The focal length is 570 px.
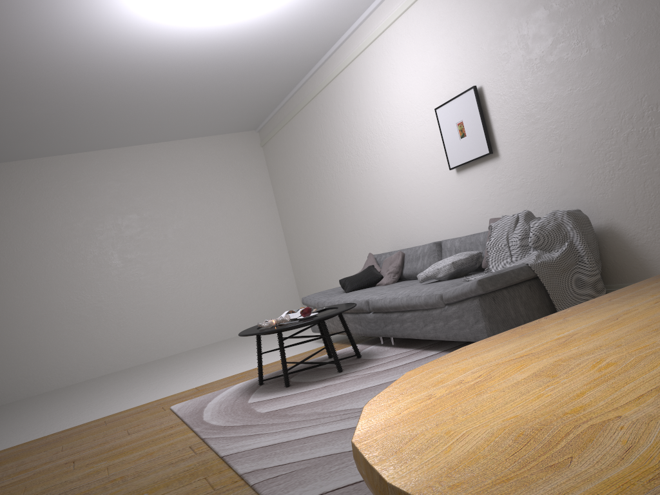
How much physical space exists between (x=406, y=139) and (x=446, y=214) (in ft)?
3.01

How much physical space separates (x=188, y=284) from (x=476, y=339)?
618 centimetres

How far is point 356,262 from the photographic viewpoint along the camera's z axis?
24.2 ft

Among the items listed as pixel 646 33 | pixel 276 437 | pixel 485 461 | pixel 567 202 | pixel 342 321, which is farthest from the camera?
pixel 342 321

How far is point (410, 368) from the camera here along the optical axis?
3.70m

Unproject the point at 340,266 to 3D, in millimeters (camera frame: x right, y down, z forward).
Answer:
(-167, 252, 7834)

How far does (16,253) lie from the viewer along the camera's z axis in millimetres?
7842

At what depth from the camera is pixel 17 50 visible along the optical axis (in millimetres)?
4887

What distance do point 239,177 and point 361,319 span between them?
5.10m

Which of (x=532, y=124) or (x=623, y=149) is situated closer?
(x=623, y=149)

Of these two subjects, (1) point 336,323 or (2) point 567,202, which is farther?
(1) point 336,323

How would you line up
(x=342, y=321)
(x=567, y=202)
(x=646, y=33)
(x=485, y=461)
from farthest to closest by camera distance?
1. (x=342, y=321)
2. (x=567, y=202)
3. (x=646, y=33)
4. (x=485, y=461)

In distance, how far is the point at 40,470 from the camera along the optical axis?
3487 millimetres

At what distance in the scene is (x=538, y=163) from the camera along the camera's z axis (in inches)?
170

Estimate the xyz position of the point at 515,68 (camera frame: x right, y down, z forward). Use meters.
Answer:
(1.23, -1.36, 4.32)

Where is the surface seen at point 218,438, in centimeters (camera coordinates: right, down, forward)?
(-74, 106, 317)

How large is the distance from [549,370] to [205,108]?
7.94 metres

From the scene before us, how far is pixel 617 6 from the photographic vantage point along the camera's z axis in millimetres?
3496

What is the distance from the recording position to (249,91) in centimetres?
746

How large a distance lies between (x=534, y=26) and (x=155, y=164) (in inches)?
252

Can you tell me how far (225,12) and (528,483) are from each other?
18.1ft

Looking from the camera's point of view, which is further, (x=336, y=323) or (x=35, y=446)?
(x=336, y=323)

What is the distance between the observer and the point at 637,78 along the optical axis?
3482 millimetres
